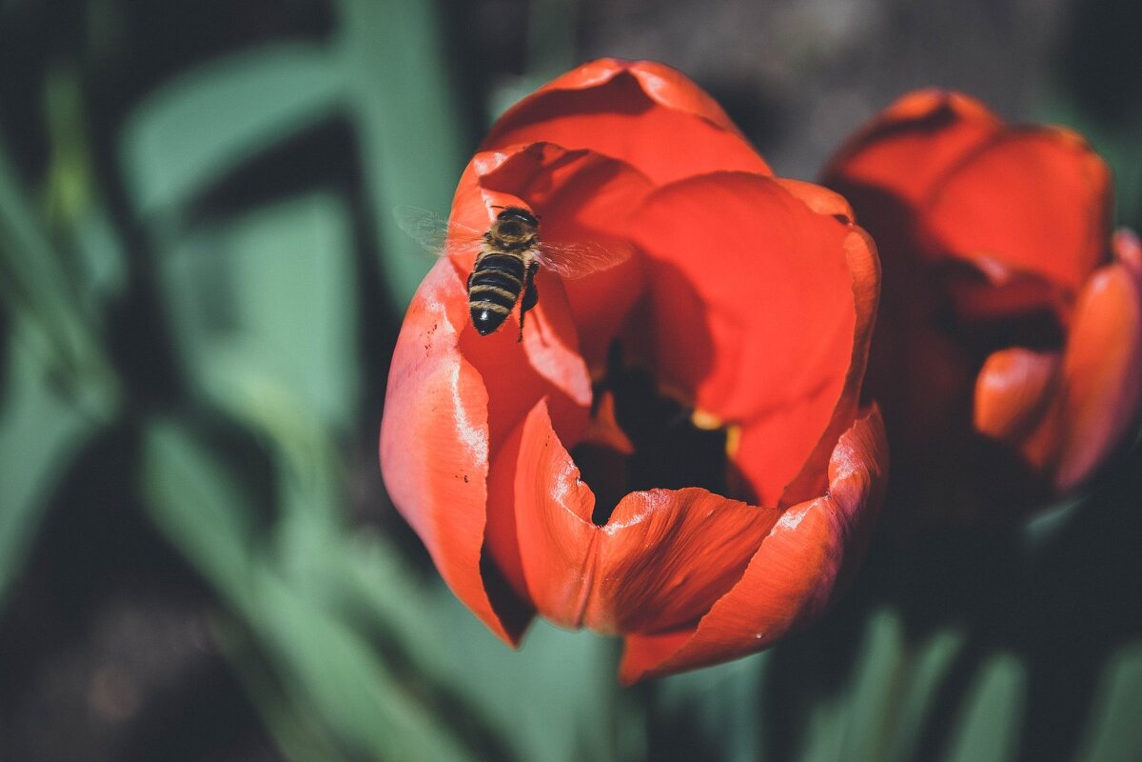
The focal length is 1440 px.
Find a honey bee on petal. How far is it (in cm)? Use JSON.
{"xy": [503, 259], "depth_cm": 14.7}
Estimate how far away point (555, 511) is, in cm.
13.4
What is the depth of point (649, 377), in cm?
18.4
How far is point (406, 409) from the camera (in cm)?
13.7
